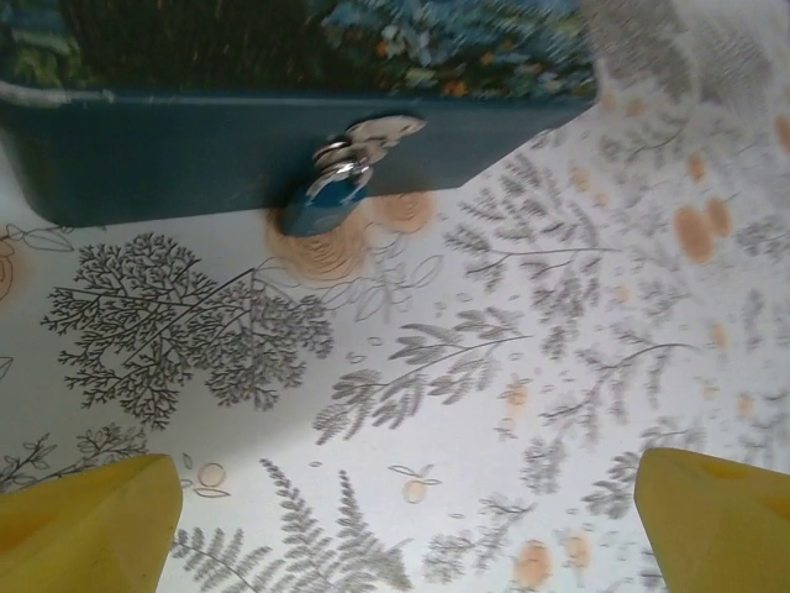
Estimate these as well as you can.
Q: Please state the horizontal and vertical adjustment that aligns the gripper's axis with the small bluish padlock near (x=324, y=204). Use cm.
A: 3 cm left, then 3 cm up
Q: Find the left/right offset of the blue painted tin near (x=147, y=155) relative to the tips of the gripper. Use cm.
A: 6 cm left
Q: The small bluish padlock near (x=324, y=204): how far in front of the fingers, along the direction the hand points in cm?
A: 8 cm
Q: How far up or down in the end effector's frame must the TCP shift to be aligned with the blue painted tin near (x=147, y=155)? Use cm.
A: 5 cm up
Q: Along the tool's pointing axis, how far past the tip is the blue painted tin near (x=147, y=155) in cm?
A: 4 cm
